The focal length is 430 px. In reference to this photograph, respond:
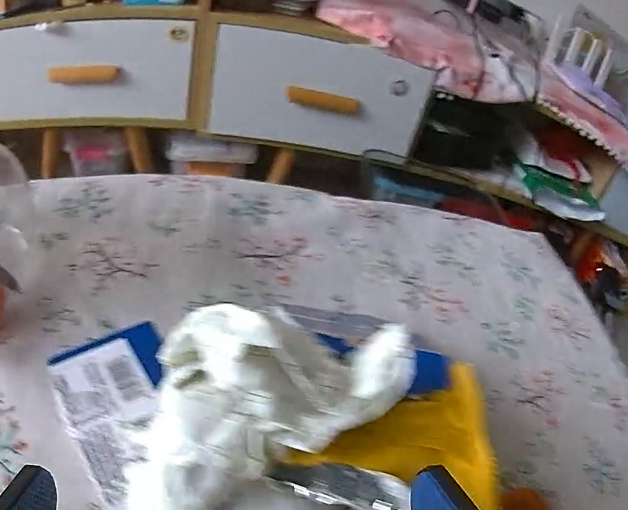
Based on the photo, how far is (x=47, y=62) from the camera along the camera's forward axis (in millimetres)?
578

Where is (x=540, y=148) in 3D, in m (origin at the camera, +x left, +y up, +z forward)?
(-0.548, 0.277, 0.917)

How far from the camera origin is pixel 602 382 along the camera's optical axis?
1.009ft

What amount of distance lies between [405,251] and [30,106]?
68.1cm

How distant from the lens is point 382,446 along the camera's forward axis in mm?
146

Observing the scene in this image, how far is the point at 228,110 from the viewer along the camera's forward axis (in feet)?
2.30

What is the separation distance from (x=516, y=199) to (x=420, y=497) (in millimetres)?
930

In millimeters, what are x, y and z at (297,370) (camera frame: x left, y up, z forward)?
(4, -32, 117)

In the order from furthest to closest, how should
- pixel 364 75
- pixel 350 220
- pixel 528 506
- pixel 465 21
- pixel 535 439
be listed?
pixel 465 21 → pixel 364 75 → pixel 350 220 → pixel 535 439 → pixel 528 506

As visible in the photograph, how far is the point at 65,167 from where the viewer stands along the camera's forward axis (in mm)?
796

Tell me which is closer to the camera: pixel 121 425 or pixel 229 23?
pixel 121 425

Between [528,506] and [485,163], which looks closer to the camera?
[528,506]

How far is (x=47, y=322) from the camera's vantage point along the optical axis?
20.9 cm

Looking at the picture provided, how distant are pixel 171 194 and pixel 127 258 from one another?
82 millimetres

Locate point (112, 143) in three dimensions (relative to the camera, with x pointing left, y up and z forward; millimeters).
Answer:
(385, 238, 775)

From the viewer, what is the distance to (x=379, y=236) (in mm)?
355

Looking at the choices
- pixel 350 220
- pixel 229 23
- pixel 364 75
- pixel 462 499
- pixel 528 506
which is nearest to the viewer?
pixel 462 499

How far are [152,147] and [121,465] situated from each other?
0.74m

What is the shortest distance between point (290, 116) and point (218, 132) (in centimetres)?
12.9

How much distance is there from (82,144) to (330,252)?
691 mm

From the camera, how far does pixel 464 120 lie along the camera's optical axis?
78.6cm

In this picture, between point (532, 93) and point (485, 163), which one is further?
point (485, 163)

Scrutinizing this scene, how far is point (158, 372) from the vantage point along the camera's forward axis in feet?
0.58
